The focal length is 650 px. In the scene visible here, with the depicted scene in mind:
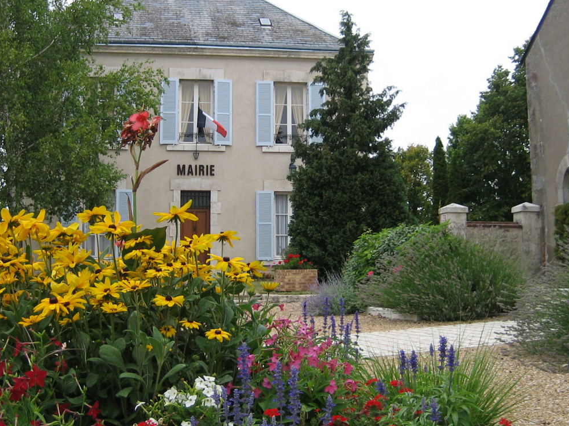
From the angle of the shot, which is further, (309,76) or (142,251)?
(309,76)

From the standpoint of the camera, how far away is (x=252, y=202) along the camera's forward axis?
1568 cm

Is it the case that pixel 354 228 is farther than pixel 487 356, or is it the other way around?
pixel 354 228

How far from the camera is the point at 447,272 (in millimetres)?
7389

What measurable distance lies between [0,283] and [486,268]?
19.9 ft

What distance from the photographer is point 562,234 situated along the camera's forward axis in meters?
11.5

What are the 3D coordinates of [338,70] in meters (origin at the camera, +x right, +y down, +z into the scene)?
(1.14, -3.01, 13.76)

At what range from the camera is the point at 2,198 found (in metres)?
12.6

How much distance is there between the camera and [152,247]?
279 cm

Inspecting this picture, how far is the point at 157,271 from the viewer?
8.30 ft

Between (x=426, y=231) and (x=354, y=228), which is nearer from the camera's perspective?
(x=426, y=231)

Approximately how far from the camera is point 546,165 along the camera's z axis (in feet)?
45.5

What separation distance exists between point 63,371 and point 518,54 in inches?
1076

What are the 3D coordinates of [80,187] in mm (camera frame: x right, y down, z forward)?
(-3952, -495, 12508)

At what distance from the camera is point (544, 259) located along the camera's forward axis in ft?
42.4

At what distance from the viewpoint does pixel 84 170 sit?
12383mm

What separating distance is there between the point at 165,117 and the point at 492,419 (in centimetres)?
1378

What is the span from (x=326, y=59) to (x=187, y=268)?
12.2 metres

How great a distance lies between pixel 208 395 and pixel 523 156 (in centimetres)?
2533

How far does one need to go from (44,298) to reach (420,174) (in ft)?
106

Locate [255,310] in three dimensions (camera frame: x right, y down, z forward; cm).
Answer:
(-14, 45, 305)

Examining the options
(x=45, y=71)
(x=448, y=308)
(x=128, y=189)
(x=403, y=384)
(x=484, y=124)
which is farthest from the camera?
(x=484, y=124)

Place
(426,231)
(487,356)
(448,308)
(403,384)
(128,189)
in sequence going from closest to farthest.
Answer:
(403,384) < (487,356) < (448,308) < (426,231) < (128,189)
